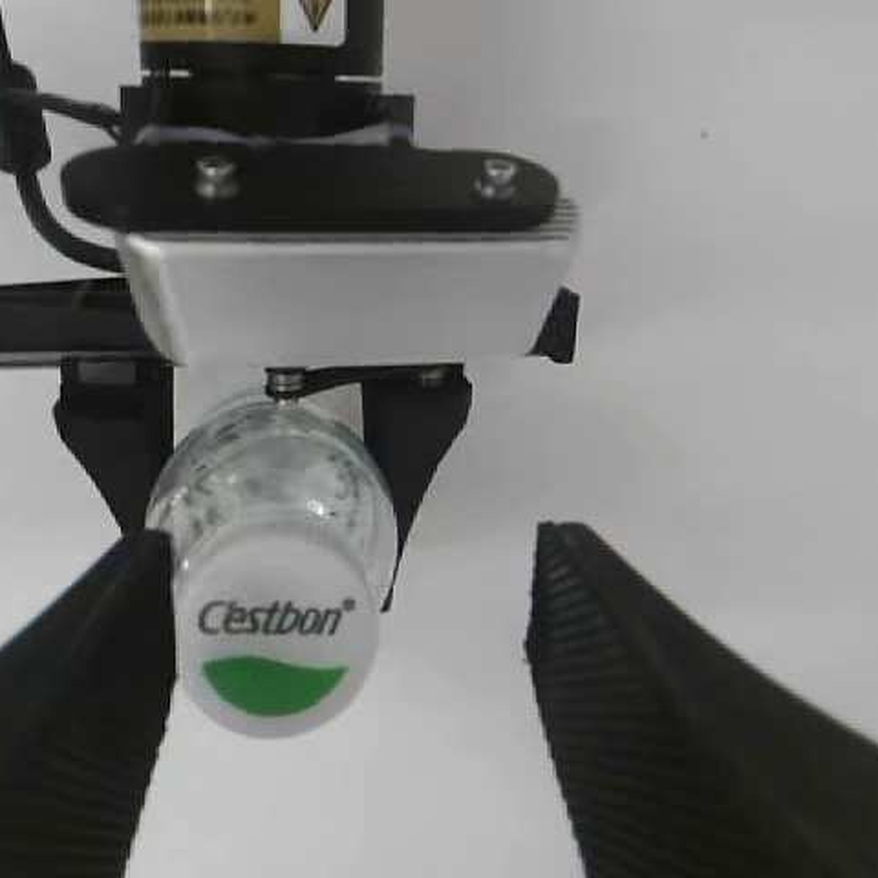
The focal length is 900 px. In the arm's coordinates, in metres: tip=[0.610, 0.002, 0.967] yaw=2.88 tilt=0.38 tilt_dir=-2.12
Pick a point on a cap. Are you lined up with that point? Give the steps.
Cap: at (275, 650)
Spot straight below the gripper: (346, 565)
Error right in the picture ~ -0.011 m
Error up in the picture ~ -0.013 m
Picture right, in the arm's axes = (cos(yaw), sin(yaw)) = (cos(2.88), sin(2.88)) = (-0.966, 0.259)
Picture up, in the arm's axes = (-sin(yaw), cos(yaw)) = (-0.259, -0.966)
Move = error right * picture right + error up * picture up = -0.011 * (-0.966, 0.259) + (-0.013) * (-0.259, -0.966) = (0.014, 0.010) m
Target = tip + move = (0.610, 0.002) + (0.014, 0.010) = (0.624, 0.012) m
Length of the move = sqrt(0.014**2 + 0.010**2) = 0.017 m
Lined up (within 0.02 m)? 0.017 < 0.02, so yes
